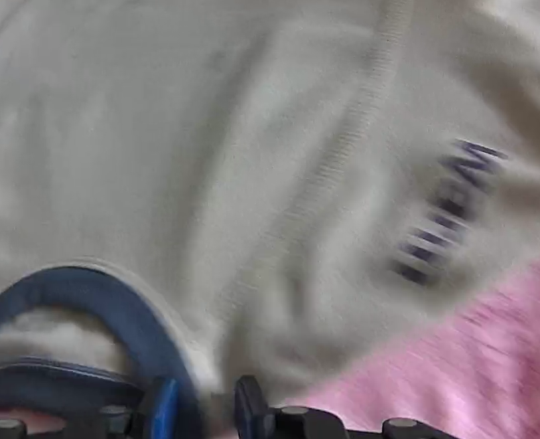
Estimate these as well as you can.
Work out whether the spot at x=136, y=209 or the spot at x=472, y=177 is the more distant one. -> the spot at x=136, y=209
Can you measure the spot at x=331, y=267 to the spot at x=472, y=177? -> 6.0 cm
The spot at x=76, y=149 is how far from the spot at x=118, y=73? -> 5.0 cm
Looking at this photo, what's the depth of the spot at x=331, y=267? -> 16.5 cm
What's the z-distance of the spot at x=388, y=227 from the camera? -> 16.6 cm
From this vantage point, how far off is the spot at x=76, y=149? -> 22.8 cm
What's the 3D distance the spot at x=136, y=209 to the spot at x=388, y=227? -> 10.1 cm
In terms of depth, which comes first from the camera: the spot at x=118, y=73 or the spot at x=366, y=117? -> the spot at x=366, y=117
